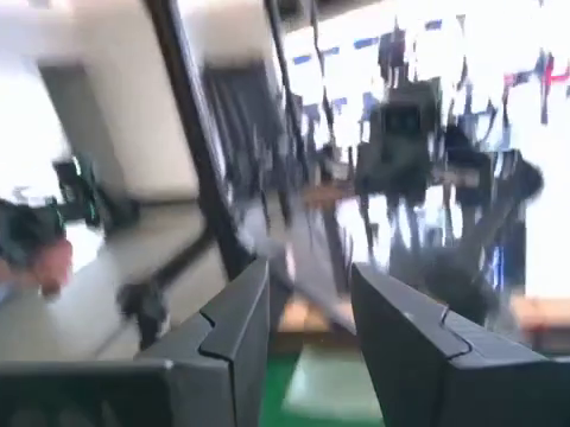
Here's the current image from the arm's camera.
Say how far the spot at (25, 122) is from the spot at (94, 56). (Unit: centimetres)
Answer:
roughly 85.8cm
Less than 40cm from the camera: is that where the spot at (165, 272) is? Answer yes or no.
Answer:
No.
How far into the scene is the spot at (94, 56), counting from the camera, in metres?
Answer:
It's roughly 3.551m from the lens.
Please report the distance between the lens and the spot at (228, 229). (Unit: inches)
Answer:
It's 24.8in away.
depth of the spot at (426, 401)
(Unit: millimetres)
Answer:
About 66mm.
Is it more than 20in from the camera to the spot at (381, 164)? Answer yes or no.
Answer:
No.
